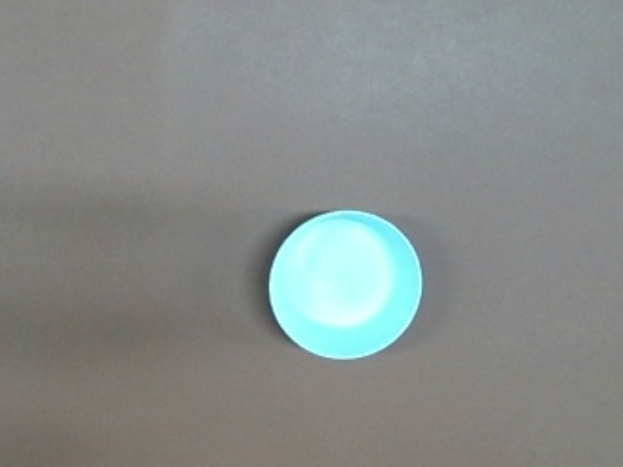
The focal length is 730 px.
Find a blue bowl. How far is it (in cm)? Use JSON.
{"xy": [345, 279], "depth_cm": 60.3}
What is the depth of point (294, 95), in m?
0.57
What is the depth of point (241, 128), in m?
0.58
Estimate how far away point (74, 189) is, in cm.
59.3
